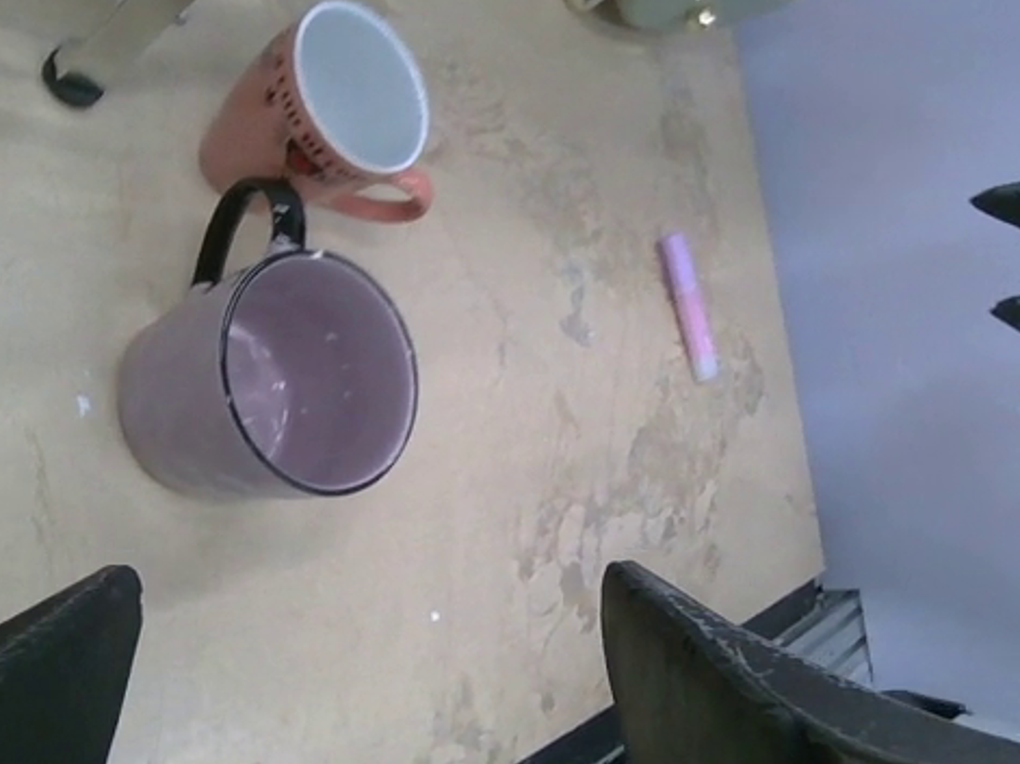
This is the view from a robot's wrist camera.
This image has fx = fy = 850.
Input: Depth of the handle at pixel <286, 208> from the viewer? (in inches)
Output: 12.2 inches
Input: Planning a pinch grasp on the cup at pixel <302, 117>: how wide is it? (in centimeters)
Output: 8.0 centimeters
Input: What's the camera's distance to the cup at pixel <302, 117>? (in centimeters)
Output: 31.2 centimeters
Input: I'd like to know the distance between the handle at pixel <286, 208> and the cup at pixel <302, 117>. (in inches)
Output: 1.4 inches
